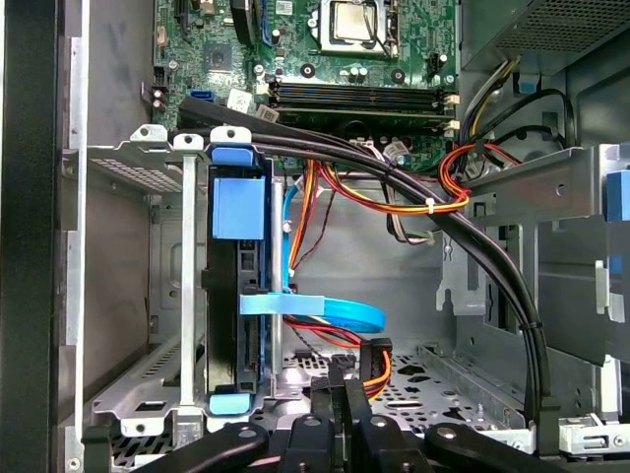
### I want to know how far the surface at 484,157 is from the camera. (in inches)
11.9

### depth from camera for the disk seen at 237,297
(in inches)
6.7

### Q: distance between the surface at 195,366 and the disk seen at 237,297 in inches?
1.4

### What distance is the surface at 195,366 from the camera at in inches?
6.8

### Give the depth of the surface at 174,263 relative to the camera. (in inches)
12.4

